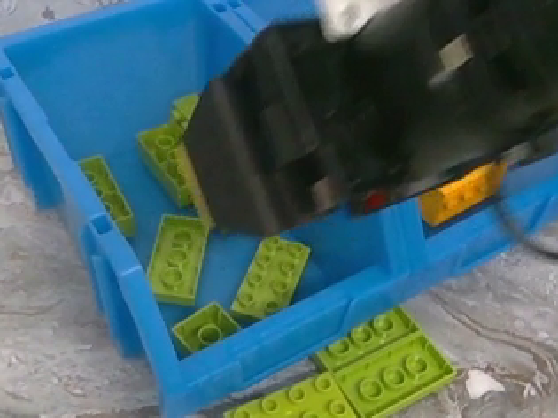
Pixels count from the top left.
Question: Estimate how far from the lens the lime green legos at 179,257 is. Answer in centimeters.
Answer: around 43.7 centimeters

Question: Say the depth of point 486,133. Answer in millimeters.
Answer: around 207 millimeters

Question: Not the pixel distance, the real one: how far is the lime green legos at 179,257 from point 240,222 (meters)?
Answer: around 0.190 meters

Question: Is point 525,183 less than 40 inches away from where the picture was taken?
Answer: yes

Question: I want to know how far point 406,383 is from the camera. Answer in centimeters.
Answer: around 39.1 centimeters

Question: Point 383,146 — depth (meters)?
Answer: around 0.228 meters

